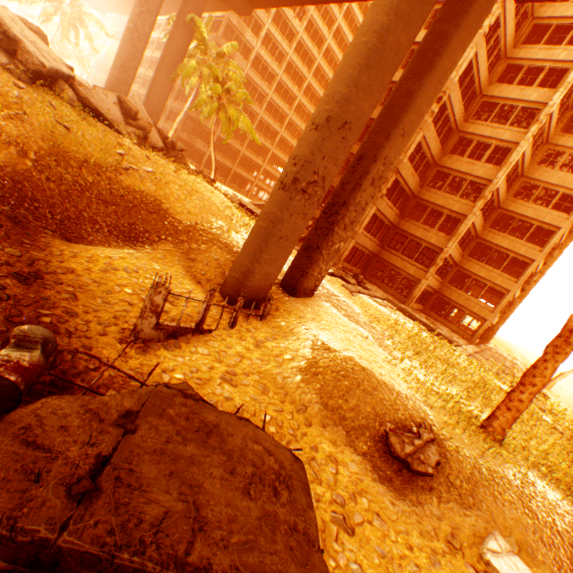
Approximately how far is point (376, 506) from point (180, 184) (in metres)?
14.4

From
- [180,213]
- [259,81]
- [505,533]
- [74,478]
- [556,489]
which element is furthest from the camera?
[259,81]

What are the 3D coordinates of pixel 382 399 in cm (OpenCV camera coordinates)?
(243, 286, 722)

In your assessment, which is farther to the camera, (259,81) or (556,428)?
(259,81)

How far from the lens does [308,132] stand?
9008 mm

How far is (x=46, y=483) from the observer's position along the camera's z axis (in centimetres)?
227

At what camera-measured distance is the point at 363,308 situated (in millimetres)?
15203

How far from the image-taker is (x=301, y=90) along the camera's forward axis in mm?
46281

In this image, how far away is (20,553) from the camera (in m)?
1.95

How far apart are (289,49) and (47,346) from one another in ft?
170

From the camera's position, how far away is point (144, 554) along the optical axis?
2.17m

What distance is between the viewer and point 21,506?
2.09m

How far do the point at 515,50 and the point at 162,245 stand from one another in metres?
30.2

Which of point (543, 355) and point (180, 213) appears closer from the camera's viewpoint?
point (543, 355)

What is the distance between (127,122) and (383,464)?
18.9 m

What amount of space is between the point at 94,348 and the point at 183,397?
2.19 metres

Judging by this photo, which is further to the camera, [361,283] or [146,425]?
[361,283]

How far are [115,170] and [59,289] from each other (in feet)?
23.7

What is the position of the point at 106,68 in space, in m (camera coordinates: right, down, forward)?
(-37.53, -45.35, 59.59)

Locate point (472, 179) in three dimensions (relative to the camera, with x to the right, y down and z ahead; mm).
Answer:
(14792, -8519, 22812)

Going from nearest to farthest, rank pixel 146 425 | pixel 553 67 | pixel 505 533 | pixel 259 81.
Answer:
pixel 146 425 → pixel 505 533 → pixel 553 67 → pixel 259 81

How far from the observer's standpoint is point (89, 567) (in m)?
2.04

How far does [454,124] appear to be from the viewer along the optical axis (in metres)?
23.3
